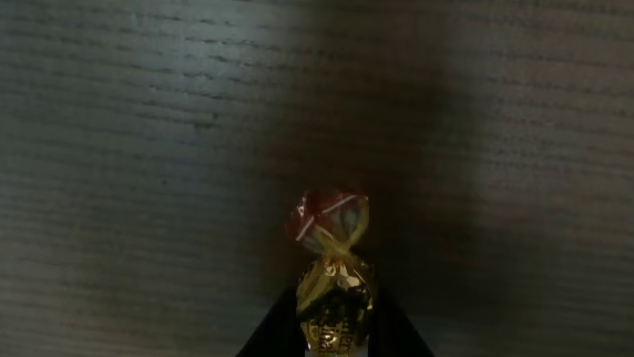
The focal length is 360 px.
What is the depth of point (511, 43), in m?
0.079
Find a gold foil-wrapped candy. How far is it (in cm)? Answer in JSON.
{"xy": [327, 226], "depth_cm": 8.2}
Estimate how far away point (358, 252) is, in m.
0.094
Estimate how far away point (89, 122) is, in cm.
8.5
